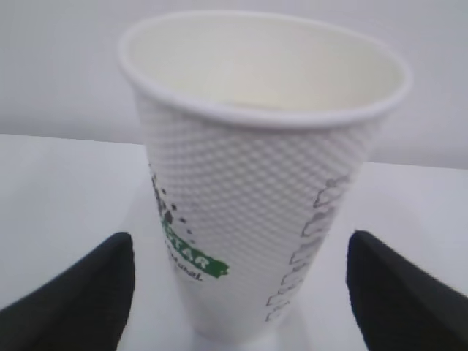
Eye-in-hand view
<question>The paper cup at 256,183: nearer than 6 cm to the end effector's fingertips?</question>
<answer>yes</answer>
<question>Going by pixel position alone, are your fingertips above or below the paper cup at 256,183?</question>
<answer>below</answer>
